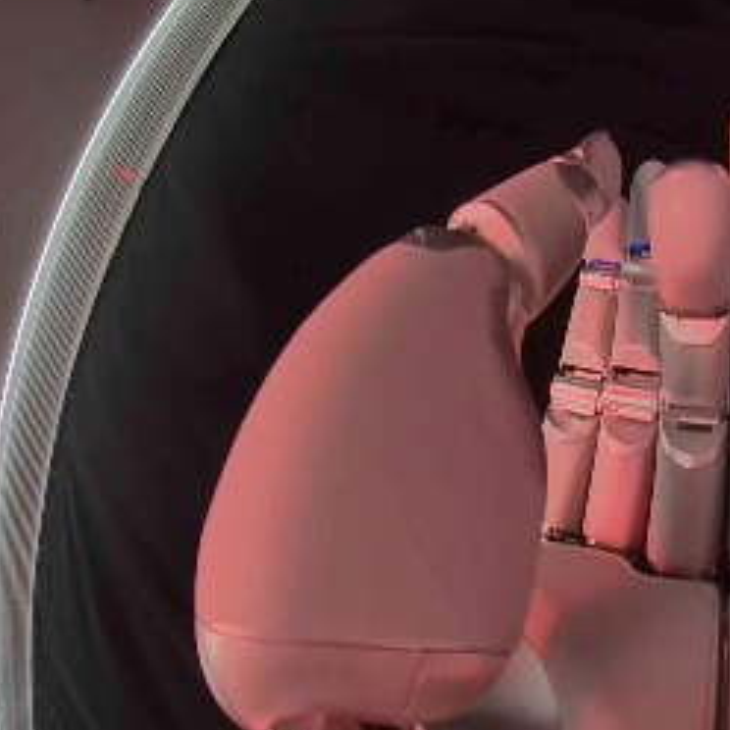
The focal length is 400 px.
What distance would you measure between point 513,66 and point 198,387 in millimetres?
800

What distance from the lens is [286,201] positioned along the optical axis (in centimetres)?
80.8

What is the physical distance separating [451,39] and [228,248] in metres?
0.587

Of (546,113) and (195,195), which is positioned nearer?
(546,113)

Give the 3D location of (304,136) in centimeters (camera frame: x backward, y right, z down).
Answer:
(-82.7, -14.9, -38.4)

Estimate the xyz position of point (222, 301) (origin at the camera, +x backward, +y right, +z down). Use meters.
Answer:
(-0.843, -0.304, -0.098)

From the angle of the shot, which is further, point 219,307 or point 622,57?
point 219,307

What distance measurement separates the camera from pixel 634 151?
0.483 meters

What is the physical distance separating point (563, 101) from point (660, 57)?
0.202 meters

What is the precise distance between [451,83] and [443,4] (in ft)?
0.696

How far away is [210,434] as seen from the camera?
2.630 feet

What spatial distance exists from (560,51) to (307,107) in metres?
0.552

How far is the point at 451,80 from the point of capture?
2.213 feet

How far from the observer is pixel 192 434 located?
82.4cm

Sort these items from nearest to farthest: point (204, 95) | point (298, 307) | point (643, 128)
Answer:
point (643, 128)
point (298, 307)
point (204, 95)

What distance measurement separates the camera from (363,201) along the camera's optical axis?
2.341 feet

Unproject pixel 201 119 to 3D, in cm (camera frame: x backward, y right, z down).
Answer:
(-105.8, -50.2, -53.0)

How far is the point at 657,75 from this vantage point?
473 millimetres

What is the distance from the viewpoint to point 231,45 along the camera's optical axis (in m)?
1.097

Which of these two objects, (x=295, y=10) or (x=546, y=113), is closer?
(x=546, y=113)

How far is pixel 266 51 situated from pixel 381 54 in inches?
15.98

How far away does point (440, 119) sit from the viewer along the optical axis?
2.196 feet

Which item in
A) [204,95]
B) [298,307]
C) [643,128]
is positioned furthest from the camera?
[204,95]
